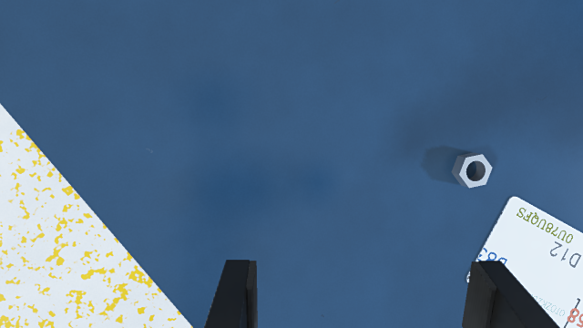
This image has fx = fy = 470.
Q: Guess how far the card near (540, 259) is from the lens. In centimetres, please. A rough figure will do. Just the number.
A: 26
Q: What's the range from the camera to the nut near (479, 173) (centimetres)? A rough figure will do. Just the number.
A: 25
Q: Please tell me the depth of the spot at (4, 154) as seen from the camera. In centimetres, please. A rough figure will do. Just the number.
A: 21
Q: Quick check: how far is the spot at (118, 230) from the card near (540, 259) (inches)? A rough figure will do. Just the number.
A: 9
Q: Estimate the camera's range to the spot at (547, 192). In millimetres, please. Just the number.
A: 258
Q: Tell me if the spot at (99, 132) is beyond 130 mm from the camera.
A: Yes
